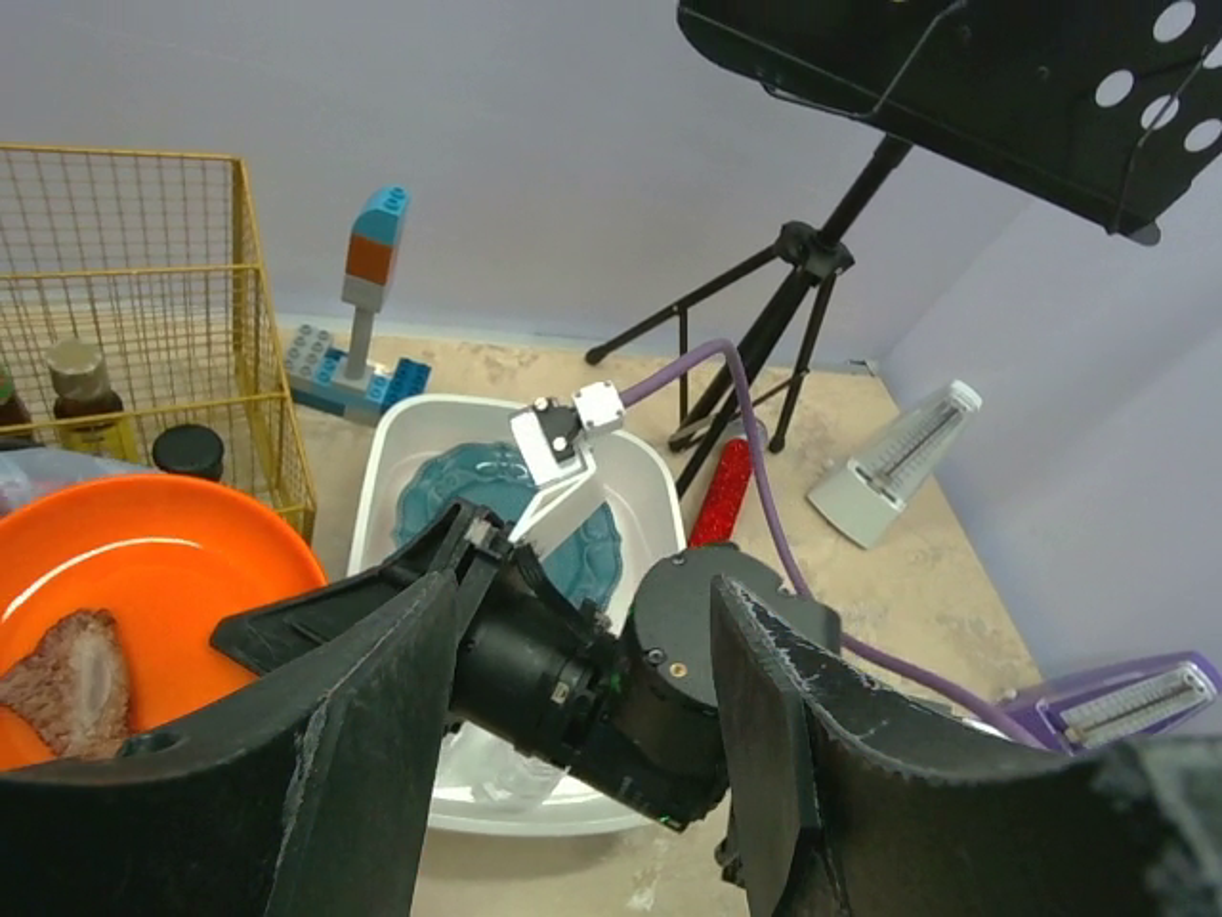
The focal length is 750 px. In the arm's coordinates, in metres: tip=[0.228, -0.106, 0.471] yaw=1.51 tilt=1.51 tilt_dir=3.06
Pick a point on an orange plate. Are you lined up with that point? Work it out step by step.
Orange plate: pixel (172, 553)
Going straight down, the gripper lands at: (354, 907)
Gap right in the picture ≈ -0.119 m
Gap up in the picture ≈ 0.092 m
Picture right, in the arm's axes = (cos(yaw), sin(yaw)) = (cos(1.51), sin(1.51)) = (0.061, 0.998)
Picture up, in the arm's axes = (-sin(yaw), cos(yaw)) = (-0.998, 0.061)
Move = gap right × picture right + gap up × picture up = -0.119 × (0.061, 0.998) + 0.092 × (-0.998, 0.061) = (-0.099, -0.113) m
Goal = tip + move = (0.228, -0.106) + (-0.099, -0.113) = (0.129, -0.219) m
Length of the move = √((-0.099)² + (-0.113)²) = 0.150 m
Lined up (within 0.02 m)? 0.150 ≥ 0.02, so no
